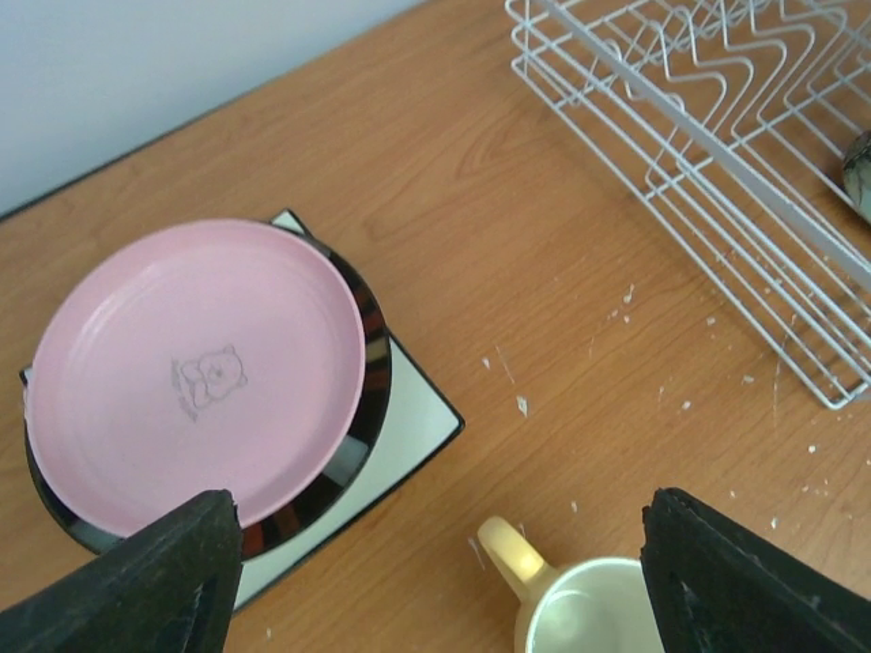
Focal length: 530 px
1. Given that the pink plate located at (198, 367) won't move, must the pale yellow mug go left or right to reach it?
Left
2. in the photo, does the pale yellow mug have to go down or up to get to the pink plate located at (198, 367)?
Up
